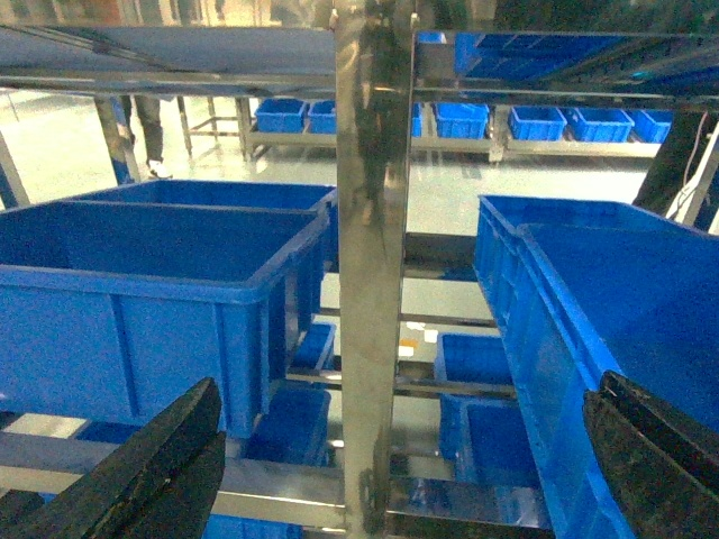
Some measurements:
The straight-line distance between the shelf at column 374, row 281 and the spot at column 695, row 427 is 20.2 centimeters.
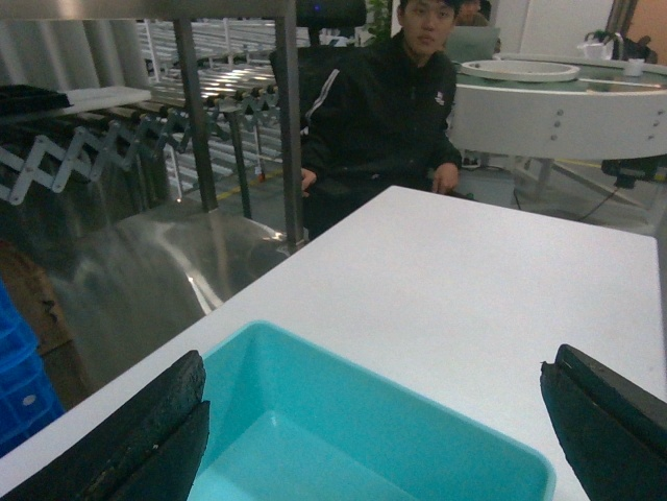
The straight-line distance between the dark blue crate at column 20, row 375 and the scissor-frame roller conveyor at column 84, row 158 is 110.7 centimeters.
